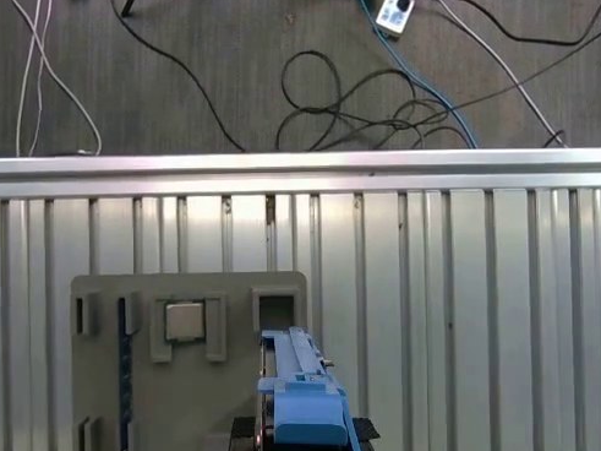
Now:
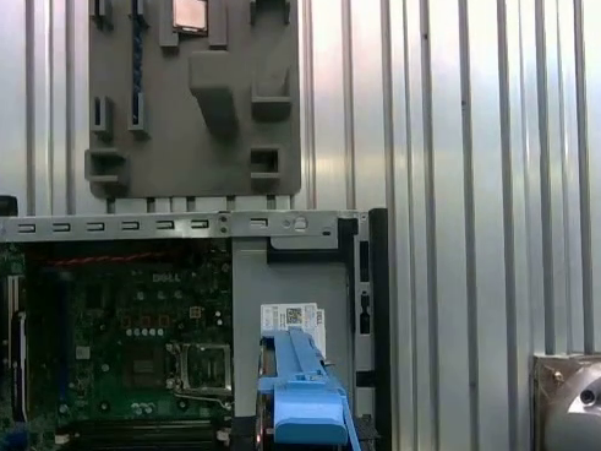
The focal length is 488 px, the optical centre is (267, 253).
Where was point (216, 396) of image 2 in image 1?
out of view
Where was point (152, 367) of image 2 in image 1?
out of view
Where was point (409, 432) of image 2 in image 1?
out of view
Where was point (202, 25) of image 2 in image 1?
[199, 332]
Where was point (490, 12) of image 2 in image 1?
[522, 305]
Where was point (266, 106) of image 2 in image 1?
hidden
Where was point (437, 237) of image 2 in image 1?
out of view
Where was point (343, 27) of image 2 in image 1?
[357, 325]
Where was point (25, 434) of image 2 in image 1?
out of view
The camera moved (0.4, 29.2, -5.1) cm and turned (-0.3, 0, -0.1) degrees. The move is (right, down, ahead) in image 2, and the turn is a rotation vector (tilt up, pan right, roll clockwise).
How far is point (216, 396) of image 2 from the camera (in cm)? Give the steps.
Match in image 1: out of view, so can't triangulate
Depth ~ 45.9 cm
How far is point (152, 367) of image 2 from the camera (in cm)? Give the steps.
Match in image 1: out of view, so can't triangulate
Depth ~ 46.0 cm
